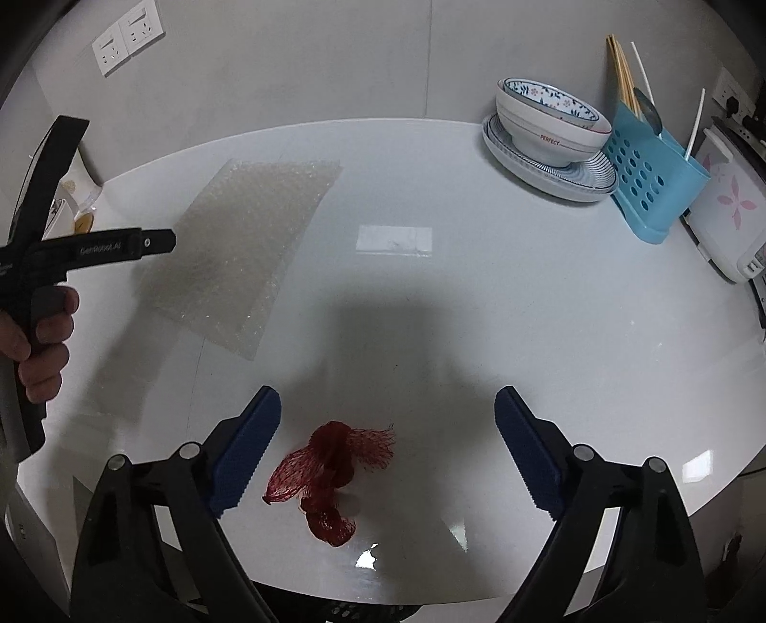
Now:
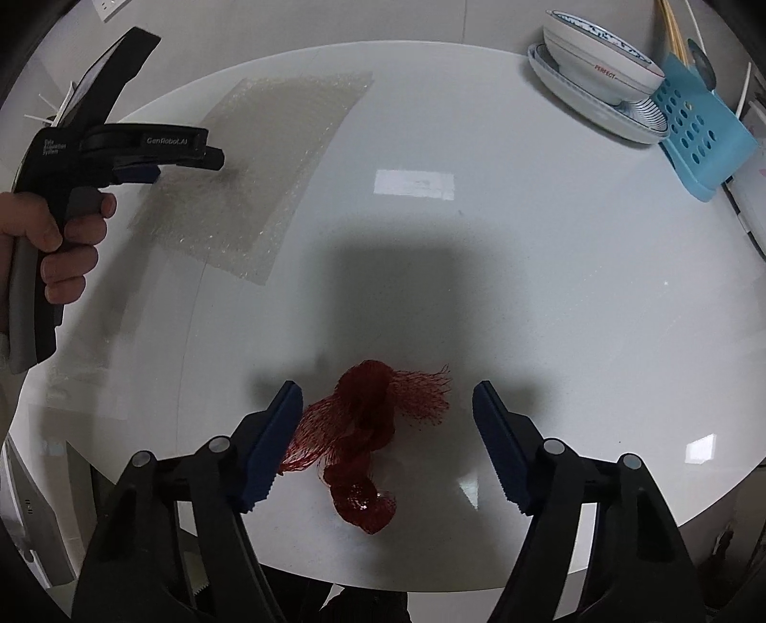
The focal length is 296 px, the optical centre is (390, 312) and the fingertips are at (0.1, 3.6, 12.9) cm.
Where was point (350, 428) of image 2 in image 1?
[320, 471]
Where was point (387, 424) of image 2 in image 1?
[346, 466]
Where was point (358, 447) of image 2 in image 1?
[326, 484]
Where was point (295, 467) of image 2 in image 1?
[279, 499]
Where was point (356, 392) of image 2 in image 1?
[324, 444]
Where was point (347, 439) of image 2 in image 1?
[318, 478]
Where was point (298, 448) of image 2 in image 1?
[282, 485]
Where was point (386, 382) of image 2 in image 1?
[345, 437]
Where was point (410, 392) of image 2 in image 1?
[363, 444]
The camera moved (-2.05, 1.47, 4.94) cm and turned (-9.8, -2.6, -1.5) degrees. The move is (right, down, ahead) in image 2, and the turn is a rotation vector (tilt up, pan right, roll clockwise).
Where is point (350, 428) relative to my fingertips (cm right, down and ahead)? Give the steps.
In image 1: (320, 471)
Lens distortion: too large to triangulate
Depth by eye: about 12.9 cm
Right of the camera: about -1.8 cm
Down from the camera: about 5.4 cm
From the fingertips = (right, down, depth) - fingertips = (-1.8, 5.4, 12.9) - (0.1, 3.6, 12.9) = (-1.9, 1.8, 0.0) cm
Between the fingers? maybe
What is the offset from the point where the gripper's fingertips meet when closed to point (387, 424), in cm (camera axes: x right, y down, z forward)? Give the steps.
In image 1: (346, 466)
Lens distortion: too large to triangulate
Depth by eye: about 13.3 cm
Right of the camera: about -0.1 cm
Down from the camera: about 5.3 cm
From the fingertips = (right, down, depth) - fingertips = (-0.1, 5.3, 13.3) - (0.1, 3.6, 12.9) = (-0.2, 1.7, 0.4) cm
Between the fingers? maybe
